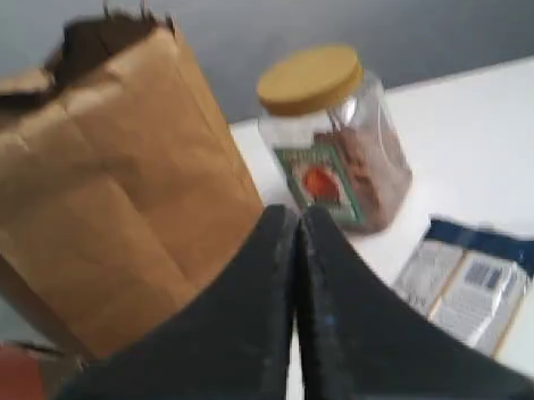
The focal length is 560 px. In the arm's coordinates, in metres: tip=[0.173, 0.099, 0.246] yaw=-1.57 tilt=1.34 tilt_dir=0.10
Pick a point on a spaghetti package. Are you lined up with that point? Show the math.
Spaghetti package: at (474, 280)
Spot straight below the gripper: below the image
Error right in the image ~ 0.042 m
Error up in the image ~ 0.185 m
Image right, in the arm's axes = (cos(yaw), sin(yaw)) = (cos(-1.57), sin(-1.57)) = (0.001, -1.000)
Image up, in the arm's axes = (-sin(yaw), cos(yaw)) = (1.000, 0.001)
Move = error right * image right + error up * image up = 0.042 * (0.001, -1.000) + 0.185 * (1.000, 0.001) = (0.185, -0.042) m
New position = tip + move = (0.173, 0.099) + (0.185, -0.042) = (0.358, 0.057) m
Length of the move = sqrt(0.185**2 + (-0.042)**2) = 0.190 m
Lined up (within 0.02 m)? 0.190 >= 0.02, so no
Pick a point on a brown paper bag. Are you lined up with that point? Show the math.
Brown paper bag: at (98, 198)
Spot straight below the gripper: below the image
Error right in the image ~ -0.152 m
Error up in the image ~ 0.166 m
Image right, in the arm's axes = (cos(yaw), sin(yaw)) = (cos(-1.57), sin(-1.57)) = (0.001, -1.000)
Image up, in the arm's axes = (-sin(yaw), cos(yaw)) = (1.000, 0.001)
Move = error right * image right + error up * image up = -0.152 * (0.001, -1.000) + 0.166 * (1.000, 0.001) = (0.166, 0.152) m
New position = tip + move = (0.173, 0.099) + (0.166, 0.152) = (0.339, 0.251) m
Length of the move = sqrt(0.166**2 + 0.152**2) = 0.225 m
Lined up (within 0.02 m)? 0.225 >= 0.02, so no
